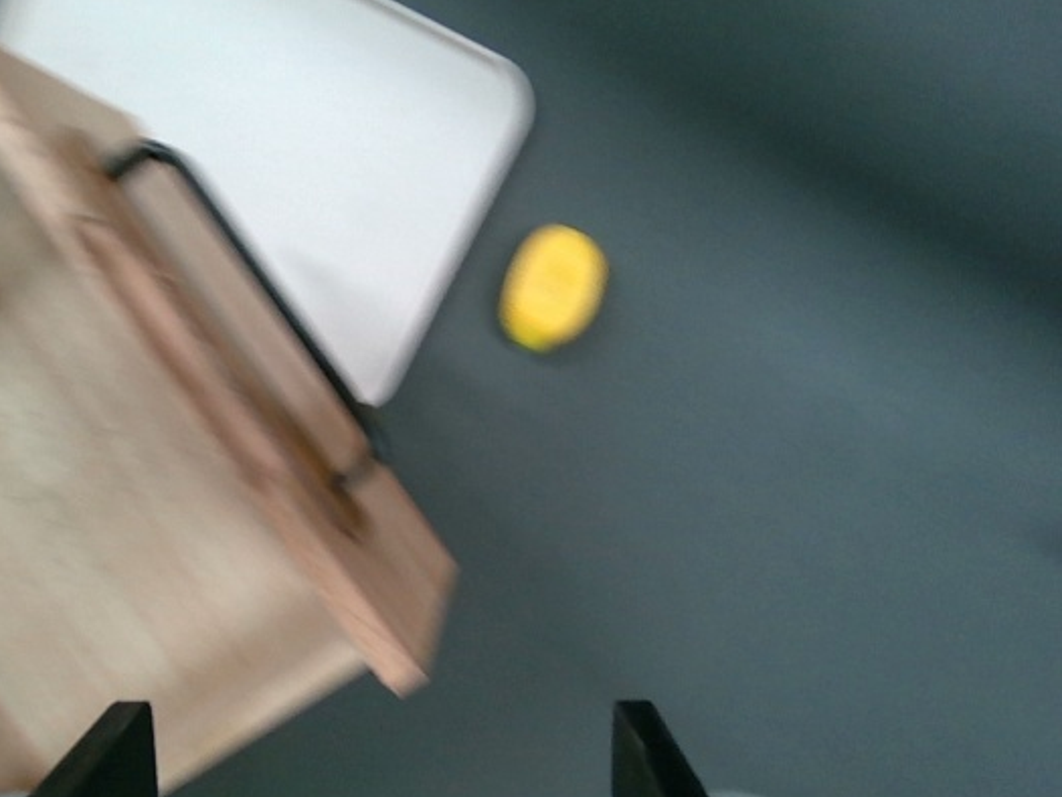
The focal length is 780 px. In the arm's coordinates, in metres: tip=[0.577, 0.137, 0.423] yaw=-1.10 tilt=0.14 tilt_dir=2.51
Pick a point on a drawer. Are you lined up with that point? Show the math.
Drawer: at (33, 508)
Where the gripper would land: (485, 407)
Offset right in the image ≈ -0.198 m
Offset up in the image ≈ -0.012 m
Image right, in the arm's axes = (cos(yaw), sin(yaw)) = (cos(-1.10), sin(-1.10)) = (0.454, -0.891)
Image up, in the arm's axes = (-sin(yaw), cos(yaw)) = (0.891, 0.454)
Move = offset right × image right + offset up × image up = -0.198 × (0.454, -0.891) + (-0.012) × (0.891, 0.454) = (-0.101, 0.171) m
New position = tip + move = (0.577, 0.137) + (-0.101, 0.171) = (0.476, 0.308) m
Distance to move = √((-0.101)² + 0.171²) = 0.199 m
Lined up (within 0.02 m)? 0.199 ≥ 0.02, so no
